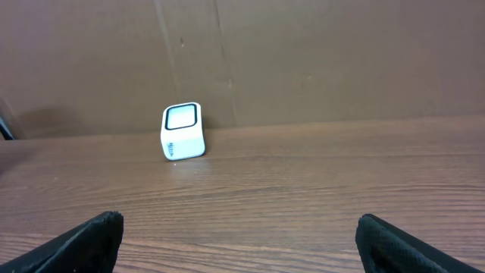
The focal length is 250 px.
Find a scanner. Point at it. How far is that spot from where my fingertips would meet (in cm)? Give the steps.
Where the fingertips would meet: pixel (239, 225), depth ≈ 9.5 cm
Scanner: pixel (183, 131), depth ≈ 50.6 cm
Ahead = object depth - fingertip depth = 50.6 - 9.5 = 41.1 cm
Right of the fingertips ≈ -11.8 cm
Down from the fingertips ≈ -4.3 cm
Total distance = √(ahead² + right² + down²) = √(41.1² + (-11.8)² + (-4.3)²) = 43.0 cm
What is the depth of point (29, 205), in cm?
45.4
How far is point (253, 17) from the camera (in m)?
0.529
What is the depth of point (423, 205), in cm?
32.5
